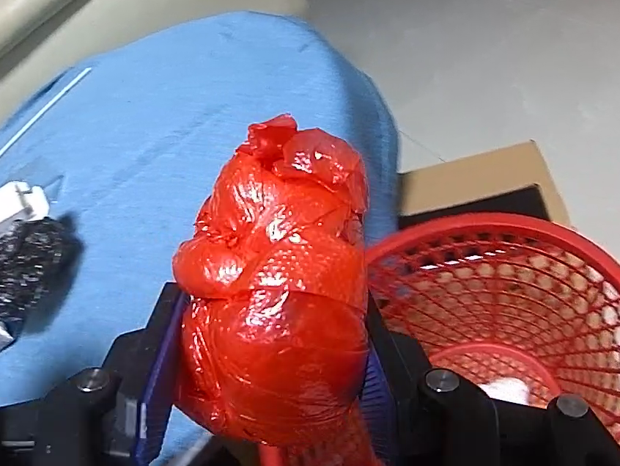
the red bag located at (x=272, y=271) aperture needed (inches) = 1.7
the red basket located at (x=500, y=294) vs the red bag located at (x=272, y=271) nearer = red bag
